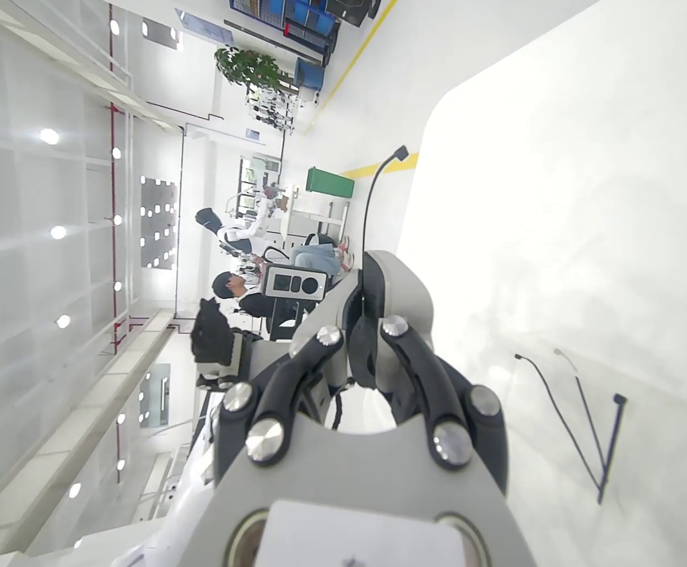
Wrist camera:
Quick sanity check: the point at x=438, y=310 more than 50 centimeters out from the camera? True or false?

false

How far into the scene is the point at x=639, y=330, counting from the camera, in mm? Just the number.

143

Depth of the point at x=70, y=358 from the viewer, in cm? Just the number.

433.1

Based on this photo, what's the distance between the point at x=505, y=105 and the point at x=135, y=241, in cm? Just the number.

706.5

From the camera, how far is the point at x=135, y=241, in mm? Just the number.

5555

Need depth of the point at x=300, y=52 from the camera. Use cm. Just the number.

380.8

